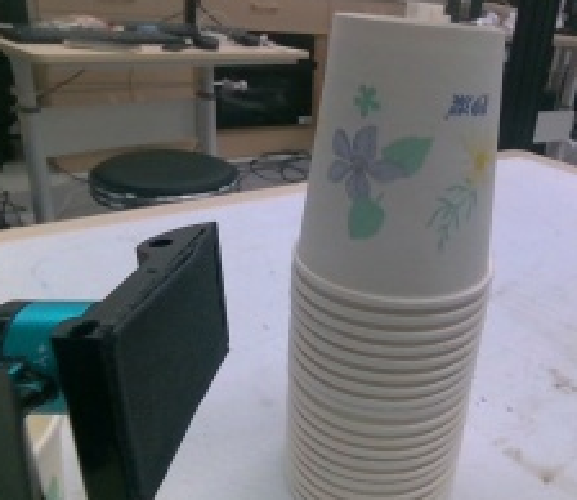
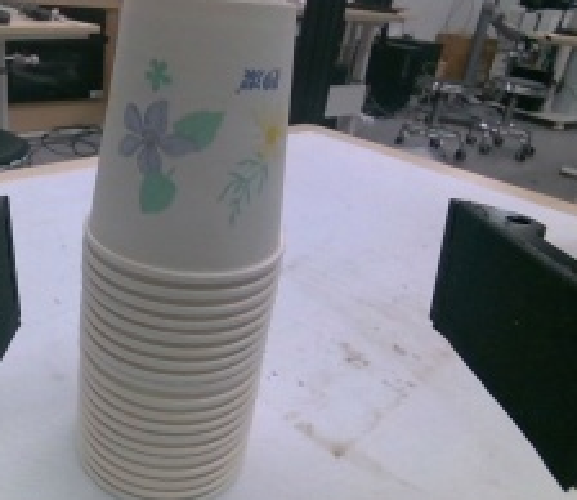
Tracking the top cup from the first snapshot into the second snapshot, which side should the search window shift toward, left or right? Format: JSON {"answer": "left"}
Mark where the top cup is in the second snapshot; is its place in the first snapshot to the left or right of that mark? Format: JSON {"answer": "right"}
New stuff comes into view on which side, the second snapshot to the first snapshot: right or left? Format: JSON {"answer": "left"}
